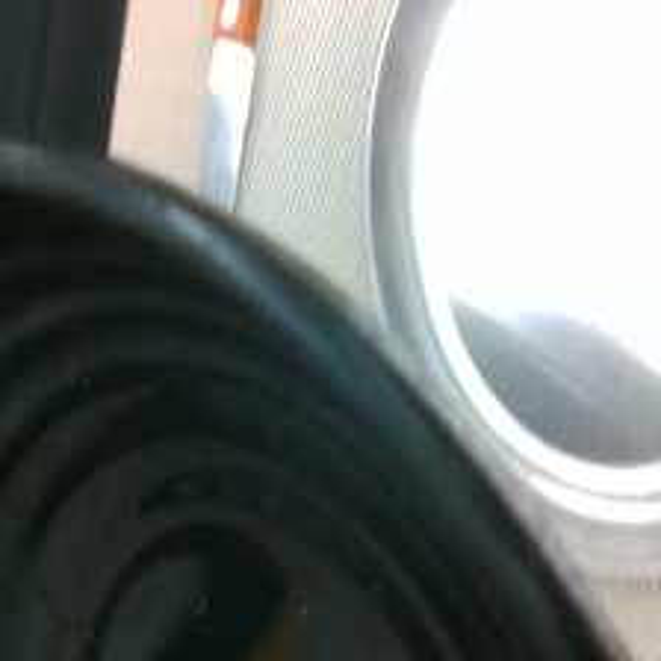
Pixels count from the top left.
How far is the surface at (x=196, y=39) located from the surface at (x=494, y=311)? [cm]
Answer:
14.8 centimeters
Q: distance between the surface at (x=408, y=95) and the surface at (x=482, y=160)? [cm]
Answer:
3.2 centimeters
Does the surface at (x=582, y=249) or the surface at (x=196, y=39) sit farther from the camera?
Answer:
the surface at (x=196, y=39)
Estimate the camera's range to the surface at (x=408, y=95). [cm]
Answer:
27.2 centimeters
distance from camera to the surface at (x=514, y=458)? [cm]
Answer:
25.9 centimeters
